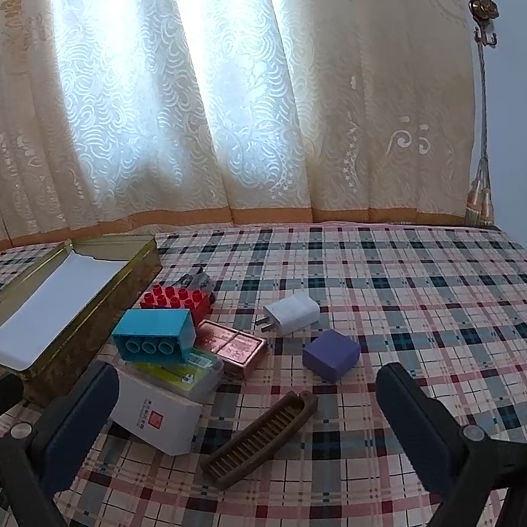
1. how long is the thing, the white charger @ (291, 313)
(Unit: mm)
66 millimeters
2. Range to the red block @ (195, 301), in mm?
296 millimeters
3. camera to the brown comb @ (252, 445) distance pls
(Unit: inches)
7.7 inches
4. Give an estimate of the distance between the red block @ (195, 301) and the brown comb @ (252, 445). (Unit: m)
0.147 meters
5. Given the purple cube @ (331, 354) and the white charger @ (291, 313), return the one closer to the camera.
The purple cube
